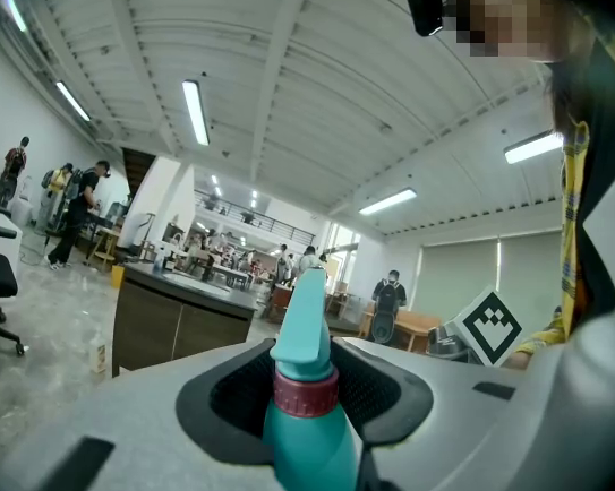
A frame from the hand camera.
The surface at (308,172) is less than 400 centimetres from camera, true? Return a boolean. True
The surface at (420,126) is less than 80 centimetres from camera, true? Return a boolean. False
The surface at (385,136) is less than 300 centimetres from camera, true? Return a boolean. True
